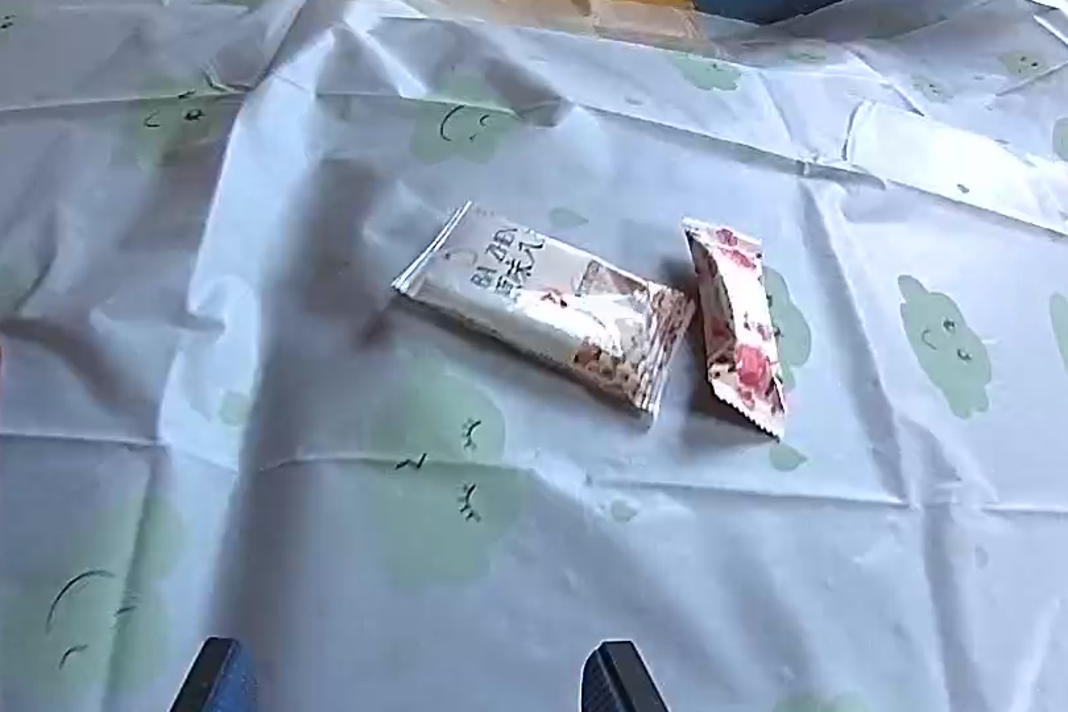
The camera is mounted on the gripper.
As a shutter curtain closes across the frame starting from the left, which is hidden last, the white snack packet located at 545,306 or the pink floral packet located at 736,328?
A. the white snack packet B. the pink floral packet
B
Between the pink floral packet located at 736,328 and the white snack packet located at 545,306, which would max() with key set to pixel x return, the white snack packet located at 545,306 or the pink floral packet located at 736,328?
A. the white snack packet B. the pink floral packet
B
